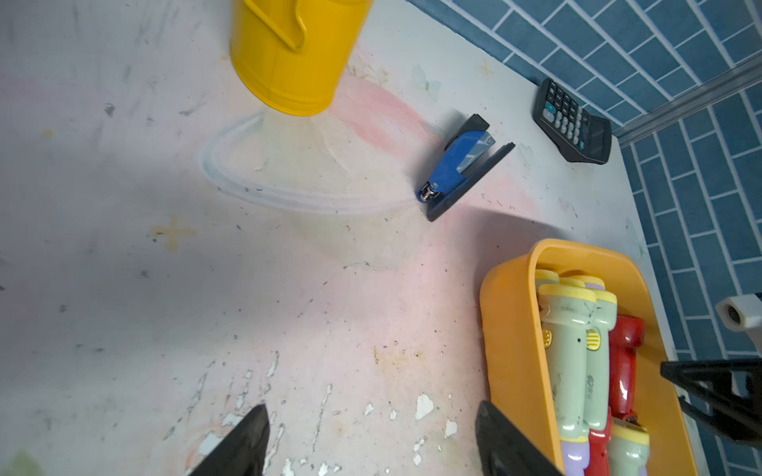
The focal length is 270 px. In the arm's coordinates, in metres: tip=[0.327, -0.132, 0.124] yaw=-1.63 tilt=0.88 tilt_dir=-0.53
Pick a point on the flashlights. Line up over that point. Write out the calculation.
Flashlights: at (571, 350)
Spot straight below the gripper: (294, 372)
Gap right in the image ≈ 0.248 m
Gap up in the image ≈ 0.011 m
Image right, in the arm's axes = (cos(yaw), sin(yaw)) = (cos(-1.63), sin(-1.63)) = (-0.059, -0.998)
Image up, in the arm's axes = (-sin(yaw), cos(yaw)) = (0.998, -0.059)
Move = gap right × image right + gap up × image up = 0.248 × (-0.059, -0.998) + 0.011 × (0.998, -0.059) = (-0.004, -0.248) m
Goal = tip + move = (0.327, -0.132) + (-0.004, -0.248) = (0.323, -0.380) m
Length of the move = √((-0.004)² + (-0.248)²) = 0.248 m
Lined up already (within 0.02 m)? 0.248 ≥ 0.02, so no
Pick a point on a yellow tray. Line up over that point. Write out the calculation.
Yellow tray: at (512, 329)
Spot straight below the gripper: (294, 372)
Gap right in the image ≈ 0.177 m
Gap up in the image ≈ 0.029 m
Image right, in the arm's axes = (cos(yaw), sin(yaw)) = (cos(-1.63), sin(-1.63)) = (-0.059, -0.998)
Image up, in the arm's axes = (-sin(yaw), cos(yaw)) = (0.998, -0.059)
Move = gap right × image right + gap up × image up = 0.177 × (-0.059, -0.998) + 0.029 × (0.998, -0.059) = (0.018, -0.178) m
Goal = tip + move = (0.327, -0.132) + (0.018, -0.178) = (0.345, -0.310) m
Length of the move = √(0.018² + (-0.178)²) = 0.179 m
Lined up already (within 0.02 m)? 0.179 ≥ 0.02, so no
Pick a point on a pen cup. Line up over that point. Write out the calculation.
Pen cup: at (288, 57)
Spot straight below the gripper: (294, 372)
Gap right in the image ≈ -0.034 m
Gap up in the image ≈ 0.197 m
Image right, in the arm's axes = (cos(yaw), sin(yaw)) = (cos(-1.63), sin(-1.63)) = (-0.059, -0.998)
Image up, in the arm's axes = (-sin(yaw), cos(yaw)) = (0.998, -0.059)
Move = gap right × image right + gap up × image up = -0.034 × (-0.059, -0.998) + 0.197 × (0.998, -0.059) = (0.199, 0.022) m
Goal = tip + move = (0.327, -0.132) + (0.199, 0.022) = (0.526, -0.110) m
Length of the move = √(0.199² + 0.022²) = 0.200 m
Lined up already (within 0.02 m)? 0.200 ≥ 0.02, so no
